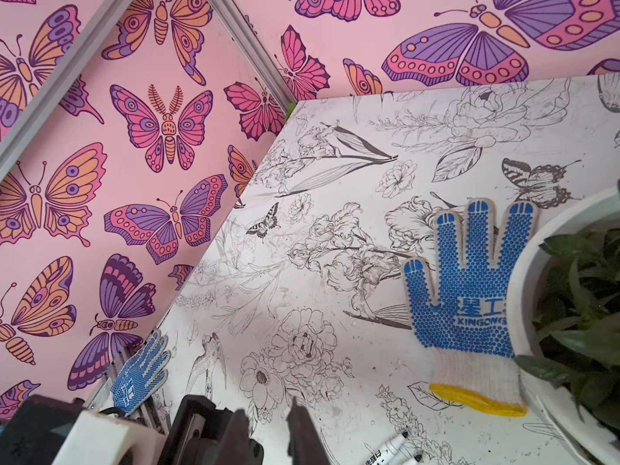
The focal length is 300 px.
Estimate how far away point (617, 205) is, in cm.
17.7
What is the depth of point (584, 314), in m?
0.154
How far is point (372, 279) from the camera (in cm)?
40.7
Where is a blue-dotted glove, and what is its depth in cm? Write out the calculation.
Location: (459, 323)
Opposite edges: (460, 402), (472, 200)
Size in pixels = sqrt((472 - 460)^2 + (402 - 200)^2) = 202 px
Real size ≈ 21.9 cm
Depth = focal length * real size / size in pixels = 300 * 21.9 / 202 = 32.5 cm
